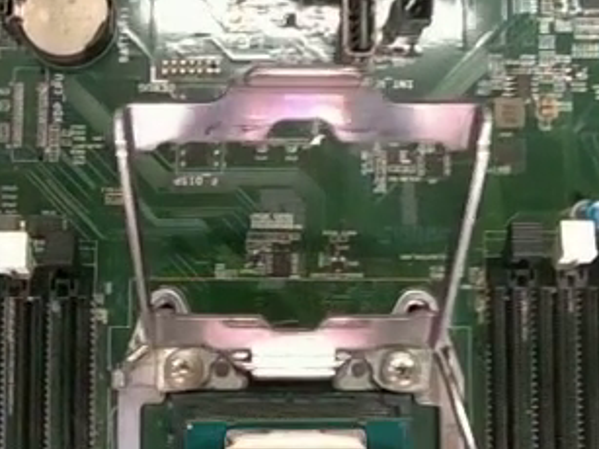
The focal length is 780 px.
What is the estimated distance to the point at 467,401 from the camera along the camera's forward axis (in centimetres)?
17.1

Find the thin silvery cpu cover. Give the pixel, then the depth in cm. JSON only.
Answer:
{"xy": [309, 122], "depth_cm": 17.6}

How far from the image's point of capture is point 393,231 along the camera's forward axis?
175 mm

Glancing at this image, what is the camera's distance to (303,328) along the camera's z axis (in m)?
0.168

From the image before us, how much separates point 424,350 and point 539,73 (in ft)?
0.224

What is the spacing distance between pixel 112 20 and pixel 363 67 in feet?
0.190

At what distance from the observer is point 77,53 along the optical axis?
0.168 metres

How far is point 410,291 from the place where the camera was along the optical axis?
0.173 m

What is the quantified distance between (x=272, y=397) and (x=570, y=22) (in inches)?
4.26

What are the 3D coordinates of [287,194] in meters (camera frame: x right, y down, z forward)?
(-0.003, -0.007, 0.174)

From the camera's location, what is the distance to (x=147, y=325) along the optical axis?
0.543ft

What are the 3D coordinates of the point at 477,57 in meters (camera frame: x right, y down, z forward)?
(0.040, -0.038, 0.179)

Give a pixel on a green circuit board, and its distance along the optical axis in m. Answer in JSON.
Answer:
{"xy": [217, 4], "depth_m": 0.176}

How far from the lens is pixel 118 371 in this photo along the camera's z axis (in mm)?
167

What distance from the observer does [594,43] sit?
0.180 meters

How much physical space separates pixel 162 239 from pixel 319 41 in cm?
5.7
